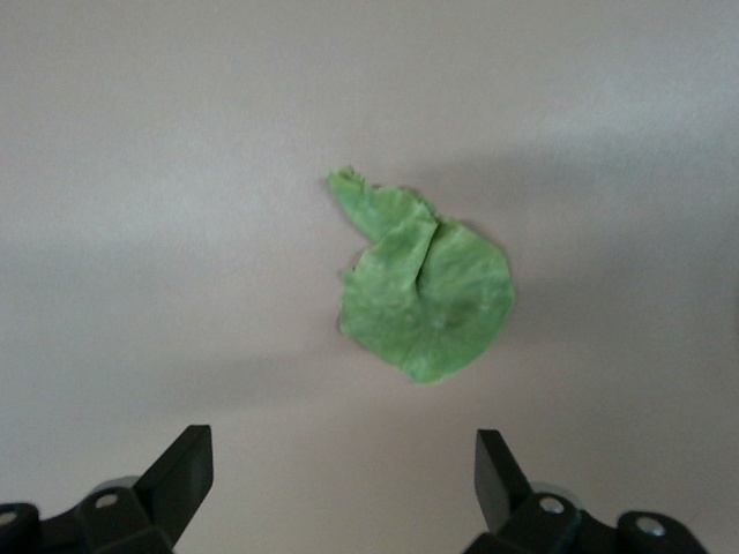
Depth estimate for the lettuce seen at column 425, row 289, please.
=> It's 28.0 cm away.
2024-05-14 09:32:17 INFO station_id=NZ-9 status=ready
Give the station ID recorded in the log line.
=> NZ-9
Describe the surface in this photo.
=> It is a plain, smooth, greyish-beige surface with soft patches of light and shadow.
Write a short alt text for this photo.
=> A green leaf lies on a plain surface in front of two black gripper fingers.
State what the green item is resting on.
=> a plain greyish surface
